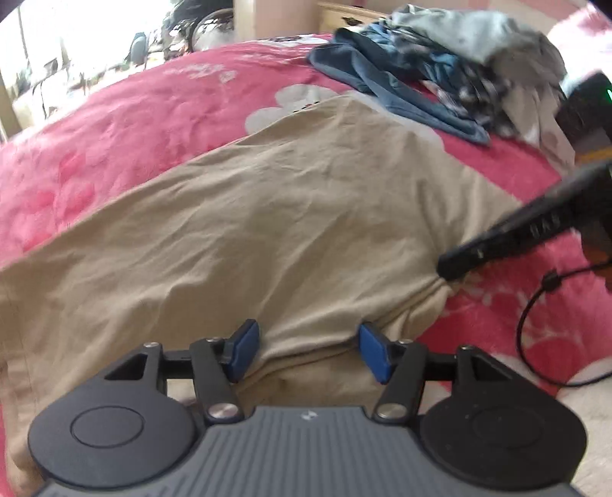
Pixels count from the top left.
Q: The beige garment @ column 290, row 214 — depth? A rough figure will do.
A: 19 cm.
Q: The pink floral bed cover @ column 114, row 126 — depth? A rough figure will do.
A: 31 cm.
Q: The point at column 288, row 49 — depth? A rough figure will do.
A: 51 cm.
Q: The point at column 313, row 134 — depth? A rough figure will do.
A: 26 cm.
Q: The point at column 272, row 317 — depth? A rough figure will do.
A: 15 cm.
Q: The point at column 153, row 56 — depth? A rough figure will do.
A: 150 cm.
